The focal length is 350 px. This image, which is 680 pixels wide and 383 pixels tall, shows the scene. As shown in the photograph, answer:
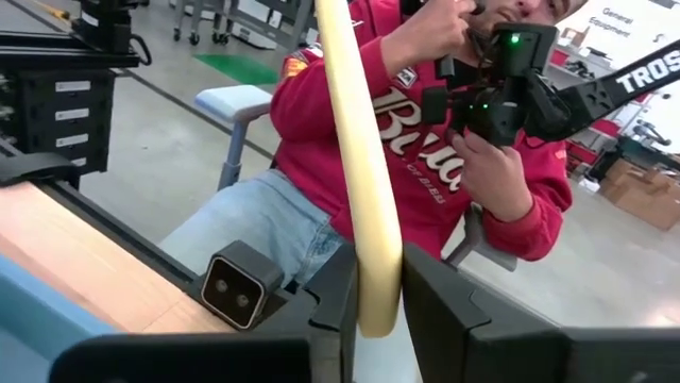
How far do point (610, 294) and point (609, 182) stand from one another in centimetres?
288.0

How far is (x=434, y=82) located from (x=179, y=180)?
1.487 meters

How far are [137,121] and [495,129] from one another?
2.141 m

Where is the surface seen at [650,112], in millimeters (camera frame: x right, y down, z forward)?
(4124, -1116, 4565)

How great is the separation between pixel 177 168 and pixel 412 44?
1599mm

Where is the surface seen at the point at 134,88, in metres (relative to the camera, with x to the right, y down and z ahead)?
(-1.418, -0.725, 2.322)

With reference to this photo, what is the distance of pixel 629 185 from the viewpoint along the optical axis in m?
4.461

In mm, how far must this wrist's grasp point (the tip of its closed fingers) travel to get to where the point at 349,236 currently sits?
544

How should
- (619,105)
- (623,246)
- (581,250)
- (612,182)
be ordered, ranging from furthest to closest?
1. (612,182)
2. (623,246)
3. (581,250)
4. (619,105)

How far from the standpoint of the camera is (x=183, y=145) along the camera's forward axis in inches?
78.31

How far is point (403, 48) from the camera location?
1.722ft

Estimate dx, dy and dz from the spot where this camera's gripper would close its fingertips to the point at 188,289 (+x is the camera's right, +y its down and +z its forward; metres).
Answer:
(-0.126, 0.052, 0.148)

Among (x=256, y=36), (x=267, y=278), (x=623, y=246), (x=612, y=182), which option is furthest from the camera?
(x=612, y=182)

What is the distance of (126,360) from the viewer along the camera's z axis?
0.119 ft

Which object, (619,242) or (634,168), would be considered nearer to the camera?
(619,242)

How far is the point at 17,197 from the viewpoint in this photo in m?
0.267

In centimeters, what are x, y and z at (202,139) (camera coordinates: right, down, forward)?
(-86.8, -34.3, 212.0)

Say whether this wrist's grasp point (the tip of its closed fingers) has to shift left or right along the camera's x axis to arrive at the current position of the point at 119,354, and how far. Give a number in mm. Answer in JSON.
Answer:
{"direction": "left", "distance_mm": 34}

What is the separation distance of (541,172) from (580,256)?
282.9cm

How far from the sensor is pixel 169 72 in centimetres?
273.7

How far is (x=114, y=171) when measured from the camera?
159.5cm

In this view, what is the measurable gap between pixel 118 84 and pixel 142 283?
257.0 cm

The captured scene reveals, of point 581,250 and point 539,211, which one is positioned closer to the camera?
point 539,211

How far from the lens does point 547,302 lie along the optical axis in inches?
82.85

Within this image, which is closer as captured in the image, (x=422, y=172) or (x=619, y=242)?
(x=422, y=172)

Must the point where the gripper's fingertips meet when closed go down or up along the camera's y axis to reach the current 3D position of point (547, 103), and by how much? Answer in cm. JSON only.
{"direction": "up", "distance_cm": 12.3}

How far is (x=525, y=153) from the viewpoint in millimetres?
639
